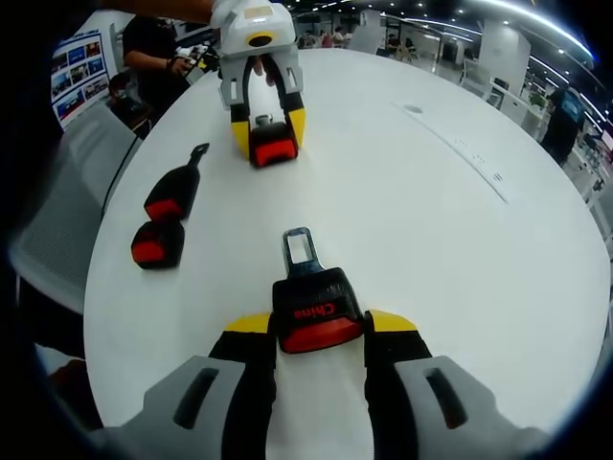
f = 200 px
Looking through the camera, the spot at x=402, y=179 is about 0.202 m away.
The spot at x=431, y=164 is more remote from the camera than the spot at x=342, y=395 by 0.124 m.
The z-distance from the camera to the spot at x=221, y=182 is 0.218 m.
The estimated distance from the spot at x=431, y=164 to the spot at x=238, y=65 is 0.262 m.
From where the picture was taken, the spot at x=406, y=150 is about 0.236 m away.
Depth comparison of the spot at x=238, y=65 and the spot at x=345, y=114: the farther is the spot at x=345, y=114.
